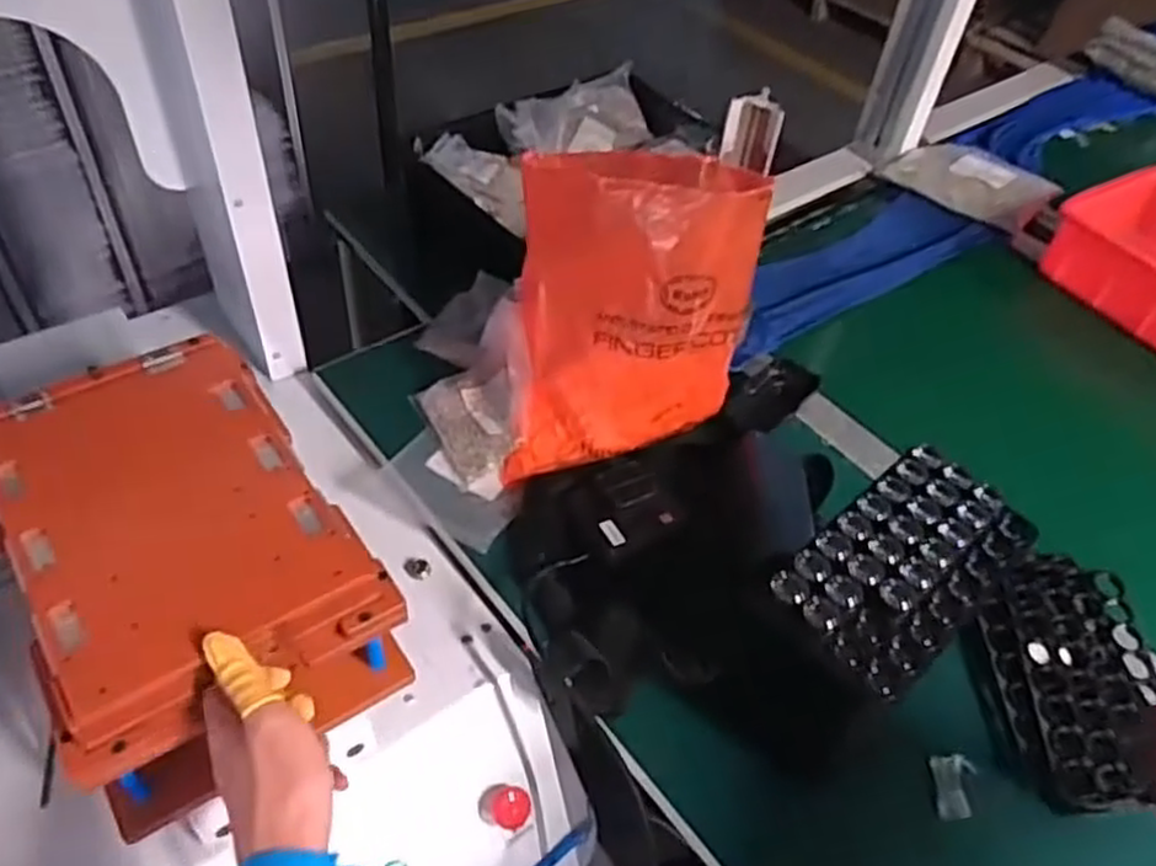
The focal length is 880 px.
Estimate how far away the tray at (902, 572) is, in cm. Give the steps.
Opposite edges: (974, 478), (820, 648)
Real span ≈ 15.0 cm
Span in pixels = sqrt((974 - 820)^2 + (648 - 478)^2) = 229 px
Depth = focal length * real span / span in pixels = 880 * 15.0 / 229 = 57.6 cm
